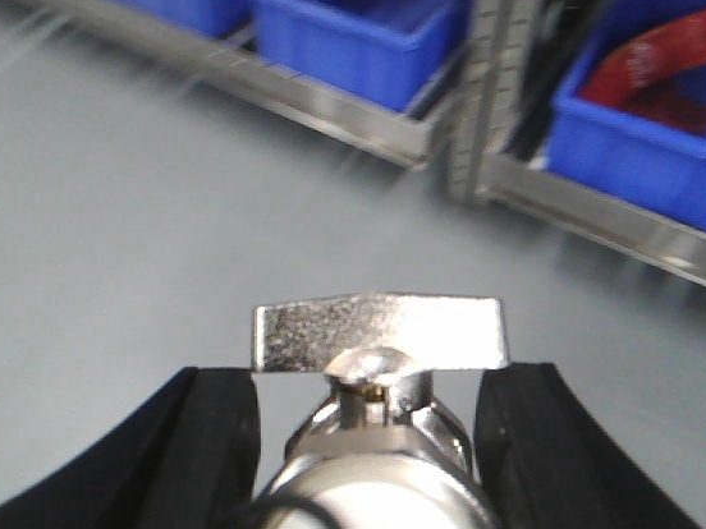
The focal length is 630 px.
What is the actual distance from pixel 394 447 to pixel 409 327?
0.138 ft

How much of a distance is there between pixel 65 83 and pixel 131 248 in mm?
612

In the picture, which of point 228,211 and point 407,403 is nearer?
point 407,403

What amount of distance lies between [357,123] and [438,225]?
0.29 m

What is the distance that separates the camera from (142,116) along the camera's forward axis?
1613mm

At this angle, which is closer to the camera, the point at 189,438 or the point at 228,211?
the point at 189,438

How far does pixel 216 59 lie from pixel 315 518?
1490 mm

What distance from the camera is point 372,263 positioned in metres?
1.36

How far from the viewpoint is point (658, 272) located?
1348mm

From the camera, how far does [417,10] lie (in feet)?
5.19

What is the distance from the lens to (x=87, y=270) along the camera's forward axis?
54.46 inches

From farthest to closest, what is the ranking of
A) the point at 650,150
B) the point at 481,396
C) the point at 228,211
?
the point at 228,211 > the point at 650,150 > the point at 481,396

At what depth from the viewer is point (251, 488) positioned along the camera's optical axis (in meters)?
0.14

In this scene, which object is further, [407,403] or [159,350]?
[159,350]

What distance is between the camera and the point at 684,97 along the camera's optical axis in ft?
4.42

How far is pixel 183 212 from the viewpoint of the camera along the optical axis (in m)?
1.45

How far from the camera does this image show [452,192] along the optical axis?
138.0cm

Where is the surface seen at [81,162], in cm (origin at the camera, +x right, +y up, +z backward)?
(-66.3, 24.9, -154.4)

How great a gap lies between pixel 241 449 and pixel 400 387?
0.03 m

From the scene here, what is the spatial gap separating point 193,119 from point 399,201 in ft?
1.90

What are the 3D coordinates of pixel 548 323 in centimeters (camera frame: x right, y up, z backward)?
(39.0, -11.8, -127.5)

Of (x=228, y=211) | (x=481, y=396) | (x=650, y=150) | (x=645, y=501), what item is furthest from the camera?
(x=228, y=211)

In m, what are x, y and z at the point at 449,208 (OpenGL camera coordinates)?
(0.220, 0.127, -1.431)
